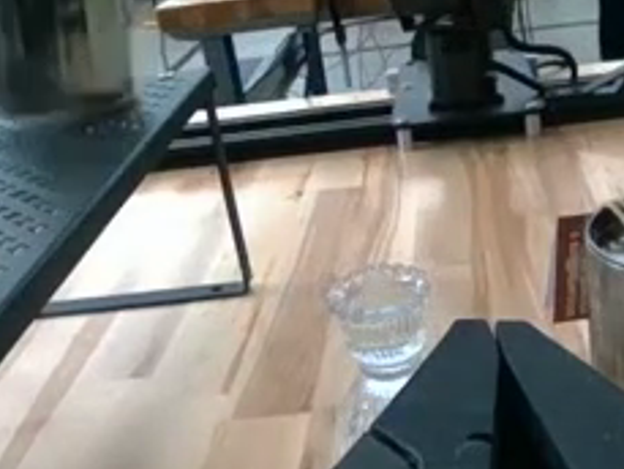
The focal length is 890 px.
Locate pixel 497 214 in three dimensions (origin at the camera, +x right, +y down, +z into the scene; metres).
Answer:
(0.127, -0.014, 0.592)

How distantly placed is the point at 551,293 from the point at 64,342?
11.31 inches

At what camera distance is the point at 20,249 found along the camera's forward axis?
1.002ft

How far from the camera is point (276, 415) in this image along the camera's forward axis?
43.1 cm

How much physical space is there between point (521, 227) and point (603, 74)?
0.863 ft

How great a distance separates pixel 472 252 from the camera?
0.548 m

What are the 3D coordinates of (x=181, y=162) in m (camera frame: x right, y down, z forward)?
(-0.112, -0.064, 0.799)

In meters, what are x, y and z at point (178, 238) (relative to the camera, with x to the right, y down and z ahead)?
(-0.094, 0.003, 0.654)

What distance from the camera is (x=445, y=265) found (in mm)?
539

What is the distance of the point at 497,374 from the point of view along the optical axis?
88 mm

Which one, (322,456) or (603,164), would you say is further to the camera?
(603,164)

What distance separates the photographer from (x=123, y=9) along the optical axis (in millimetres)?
457

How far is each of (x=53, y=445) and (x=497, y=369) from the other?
1.292 feet

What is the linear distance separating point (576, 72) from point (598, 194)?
0.704 feet

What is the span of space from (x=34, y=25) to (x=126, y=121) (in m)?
0.061

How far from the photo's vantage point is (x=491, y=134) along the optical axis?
73.5 centimetres

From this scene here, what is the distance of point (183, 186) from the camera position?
2.458 ft

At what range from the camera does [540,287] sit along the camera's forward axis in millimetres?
494

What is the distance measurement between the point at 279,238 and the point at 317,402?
20.6 cm
